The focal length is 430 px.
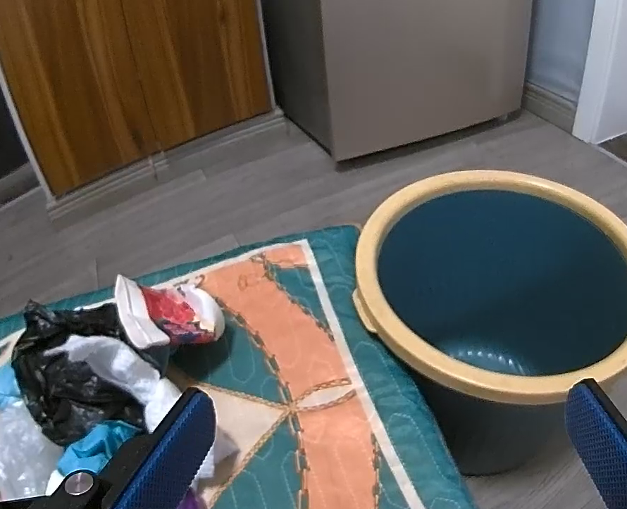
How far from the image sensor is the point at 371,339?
12.34 inches

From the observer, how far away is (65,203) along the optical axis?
0.93 m

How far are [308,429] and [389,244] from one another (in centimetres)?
18.3

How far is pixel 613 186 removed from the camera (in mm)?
795

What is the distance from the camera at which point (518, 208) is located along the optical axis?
0.41 metres

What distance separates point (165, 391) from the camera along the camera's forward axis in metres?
0.26

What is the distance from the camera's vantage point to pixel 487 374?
0.25 meters

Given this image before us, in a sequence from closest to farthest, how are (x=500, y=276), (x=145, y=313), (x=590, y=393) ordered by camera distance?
1. (x=590, y=393)
2. (x=145, y=313)
3. (x=500, y=276)

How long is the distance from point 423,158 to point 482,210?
21.66 inches

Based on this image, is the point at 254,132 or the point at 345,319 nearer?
the point at 345,319

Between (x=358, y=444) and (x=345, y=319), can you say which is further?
(x=345, y=319)

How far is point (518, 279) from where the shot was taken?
0.46 meters

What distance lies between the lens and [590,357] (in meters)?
0.37

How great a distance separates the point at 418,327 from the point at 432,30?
2.082 feet

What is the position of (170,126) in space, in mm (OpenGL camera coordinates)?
(-341, 295, -948)

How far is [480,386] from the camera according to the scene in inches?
9.58

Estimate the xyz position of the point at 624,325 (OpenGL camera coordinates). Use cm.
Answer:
(25.6, -5.9, -29.0)

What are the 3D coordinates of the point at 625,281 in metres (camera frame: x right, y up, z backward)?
(0.270, -0.023, -0.308)

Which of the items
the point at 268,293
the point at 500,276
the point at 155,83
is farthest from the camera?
the point at 155,83

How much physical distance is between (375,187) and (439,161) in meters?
0.18

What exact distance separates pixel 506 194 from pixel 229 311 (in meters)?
0.29

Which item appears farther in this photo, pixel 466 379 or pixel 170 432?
pixel 466 379

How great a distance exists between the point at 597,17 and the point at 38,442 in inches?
47.48
